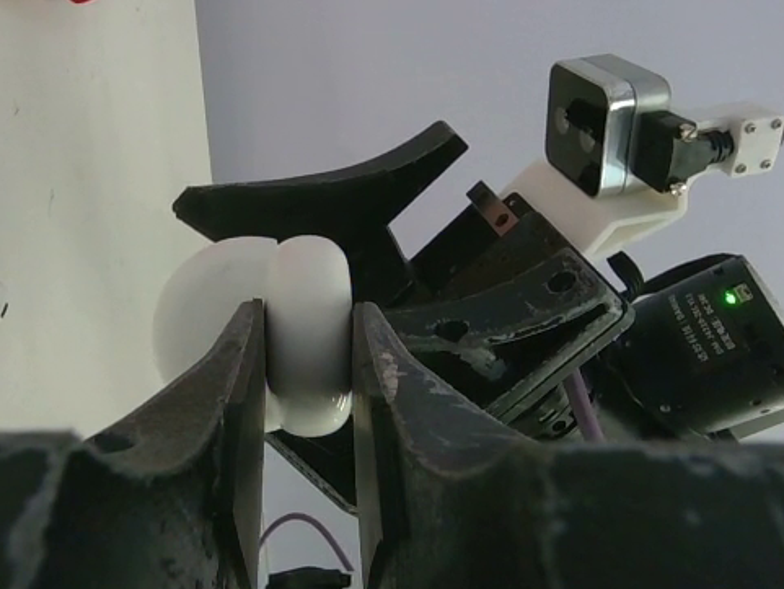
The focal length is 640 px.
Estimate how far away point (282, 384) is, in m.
0.140
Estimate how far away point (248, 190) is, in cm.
25.6
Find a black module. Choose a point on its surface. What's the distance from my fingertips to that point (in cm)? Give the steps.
Where the fingertips would meet: at (309, 312), depth ≈ 14.9 cm
Black module: at (709, 358), depth ≈ 22.7 cm
Ahead = object depth − fingertip depth = 22.7 − 14.9 = 7.8 cm
Right of the fingertips ≈ 14.3 cm
Down from the fingertips ≈ 2.7 cm
Distance = √(ahead² + right² + down²) = √(7.8² + 14.3² + 2.7²) = 16.5 cm
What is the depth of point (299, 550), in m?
0.887
